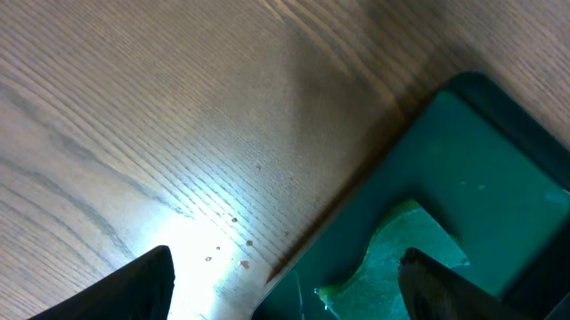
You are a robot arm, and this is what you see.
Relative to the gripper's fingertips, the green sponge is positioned six centimetres to the right, thirteen centimetres down and nine centimetres forward.
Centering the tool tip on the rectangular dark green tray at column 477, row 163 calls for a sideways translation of seventeen centimetres to the right.
